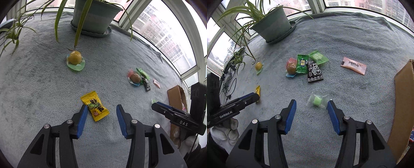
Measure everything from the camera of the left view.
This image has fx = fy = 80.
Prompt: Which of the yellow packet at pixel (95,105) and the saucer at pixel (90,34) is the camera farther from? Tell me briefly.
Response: The saucer.

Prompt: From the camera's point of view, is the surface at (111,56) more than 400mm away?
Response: nope

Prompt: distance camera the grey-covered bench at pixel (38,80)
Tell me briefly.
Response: Estimated at 110mm.

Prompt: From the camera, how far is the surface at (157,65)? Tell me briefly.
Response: 321mm from the camera.

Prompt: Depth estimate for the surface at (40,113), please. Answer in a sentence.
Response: I'd estimate 92mm.

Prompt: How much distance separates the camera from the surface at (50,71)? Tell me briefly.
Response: Estimated at 125mm.

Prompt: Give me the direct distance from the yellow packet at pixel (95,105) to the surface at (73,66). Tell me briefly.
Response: roughly 84mm

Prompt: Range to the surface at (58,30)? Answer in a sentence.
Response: It's about 173mm away.

